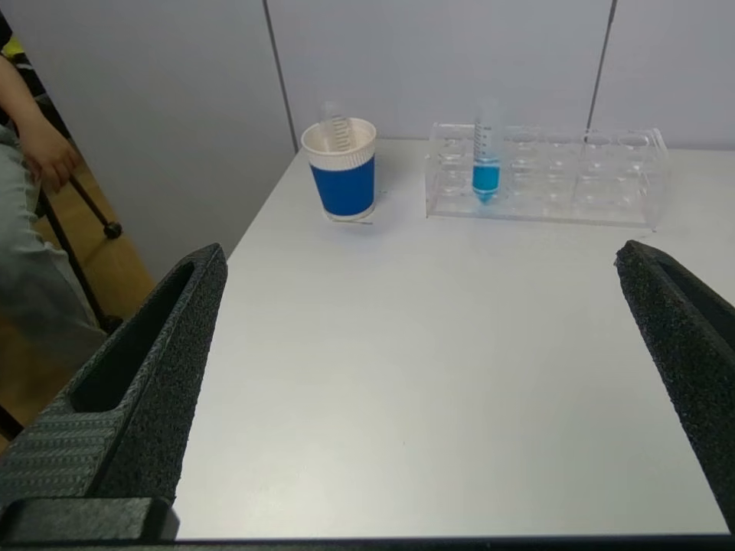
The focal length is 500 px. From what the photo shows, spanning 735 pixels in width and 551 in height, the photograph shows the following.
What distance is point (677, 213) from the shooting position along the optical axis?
1.702 feet

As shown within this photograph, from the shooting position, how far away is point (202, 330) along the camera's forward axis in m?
0.105

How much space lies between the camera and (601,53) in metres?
0.554

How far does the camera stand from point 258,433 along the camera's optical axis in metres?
0.380

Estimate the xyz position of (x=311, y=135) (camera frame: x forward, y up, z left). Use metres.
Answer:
(0.523, 0.148, 0.059)

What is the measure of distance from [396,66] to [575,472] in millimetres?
511

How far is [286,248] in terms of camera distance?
0.544 m

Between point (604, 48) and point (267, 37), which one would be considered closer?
point (604, 48)

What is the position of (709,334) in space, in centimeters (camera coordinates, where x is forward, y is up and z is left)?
(8.4, -1.1, -6.1)

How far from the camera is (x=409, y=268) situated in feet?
1.631

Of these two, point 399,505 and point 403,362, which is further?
point 403,362

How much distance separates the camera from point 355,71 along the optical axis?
64.6 centimetres

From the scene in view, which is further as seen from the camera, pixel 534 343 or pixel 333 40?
pixel 333 40

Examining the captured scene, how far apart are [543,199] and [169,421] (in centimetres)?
52.5

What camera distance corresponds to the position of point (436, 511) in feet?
1.055

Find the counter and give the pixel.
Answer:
[439, 345]

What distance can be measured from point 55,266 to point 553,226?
0.988 metres

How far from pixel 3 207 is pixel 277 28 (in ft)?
2.393
